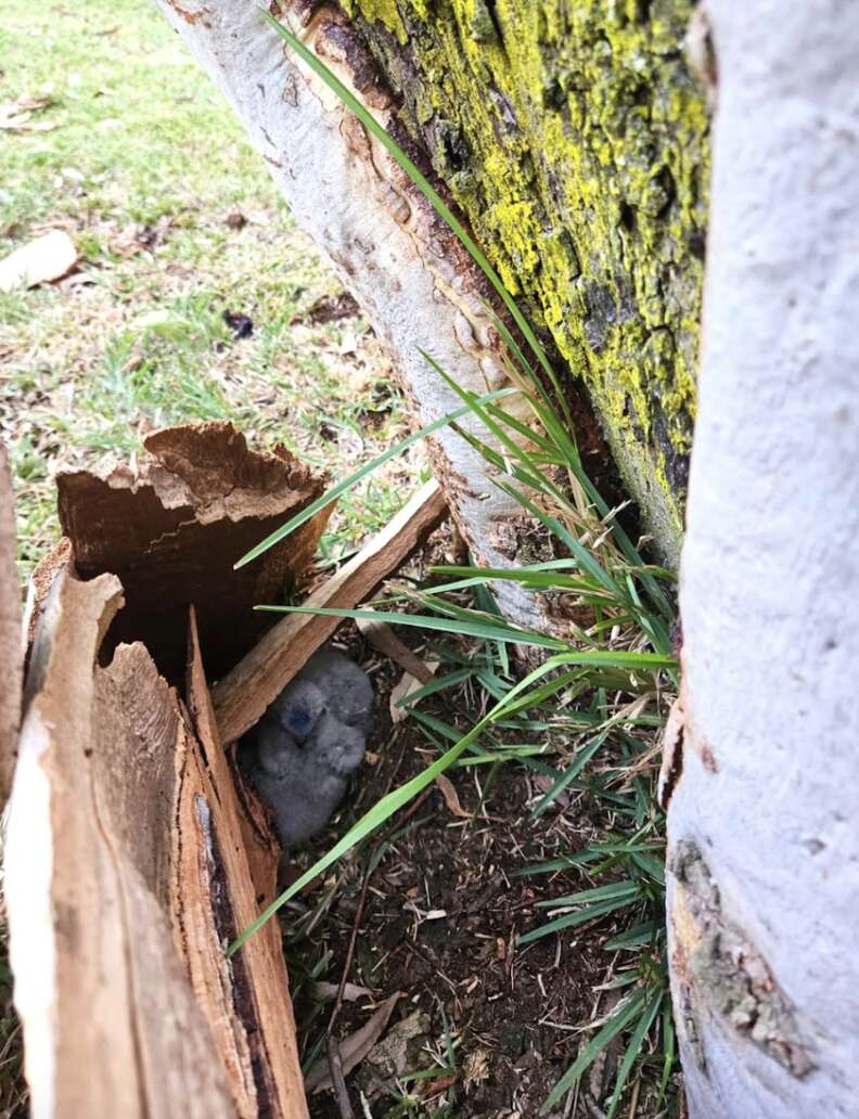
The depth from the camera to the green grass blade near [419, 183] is 25.3 in.
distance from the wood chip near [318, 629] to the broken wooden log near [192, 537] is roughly 4.5 in
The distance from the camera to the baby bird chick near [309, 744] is 31.7 in.
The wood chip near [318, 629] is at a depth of 31.8 in.
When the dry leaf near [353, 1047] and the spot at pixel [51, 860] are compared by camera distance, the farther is the dry leaf near [353, 1047].
